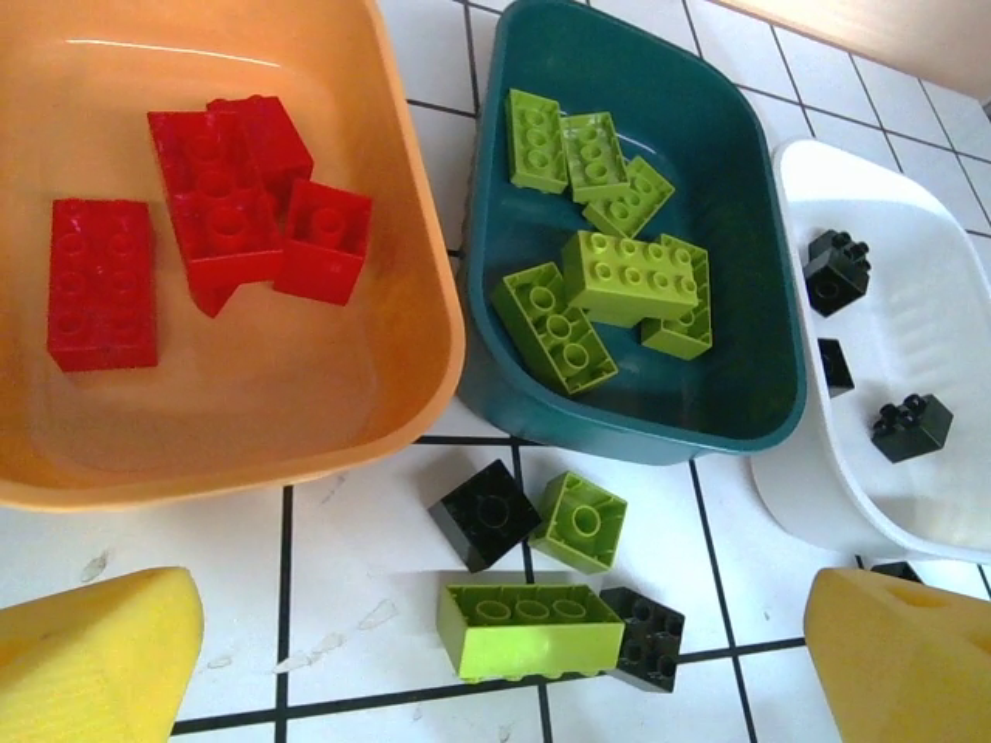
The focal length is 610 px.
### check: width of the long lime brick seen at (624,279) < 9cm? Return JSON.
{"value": true}

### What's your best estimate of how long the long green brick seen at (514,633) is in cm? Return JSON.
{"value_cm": 6.9}

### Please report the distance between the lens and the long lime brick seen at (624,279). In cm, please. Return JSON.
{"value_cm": 28.3}

